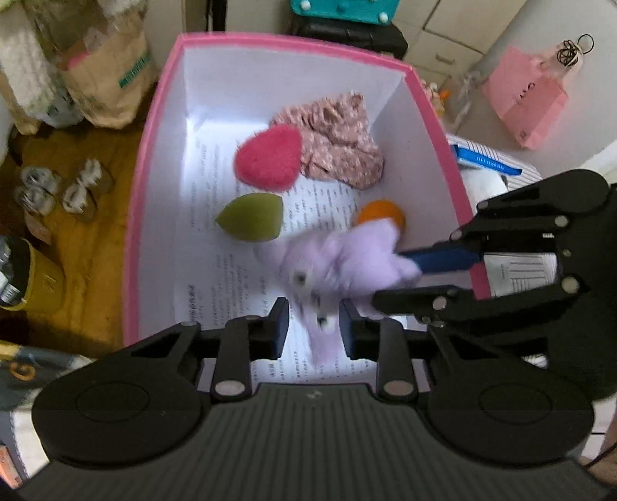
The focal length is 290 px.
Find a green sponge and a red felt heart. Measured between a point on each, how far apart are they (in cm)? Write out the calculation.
Green sponge: at (250, 221), depth ≈ 21.8 cm
Red felt heart: at (268, 156), depth ≈ 23.5 cm
Offset across the image ≈ 5.7 cm
Depth offset = 23.5 - 21.8 = 1.7 cm
Straight-line distance = √(offset across the image² + depth offset²) = √(5.7² + 1.7²) = 5.9 cm
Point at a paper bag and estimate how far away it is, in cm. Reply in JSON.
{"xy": [105, 81], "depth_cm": 60.9}
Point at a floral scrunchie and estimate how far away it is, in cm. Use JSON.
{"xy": [335, 138], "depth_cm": 25.3}
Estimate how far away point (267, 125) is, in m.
0.283
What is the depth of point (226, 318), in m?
0.217
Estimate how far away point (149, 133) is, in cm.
13.8
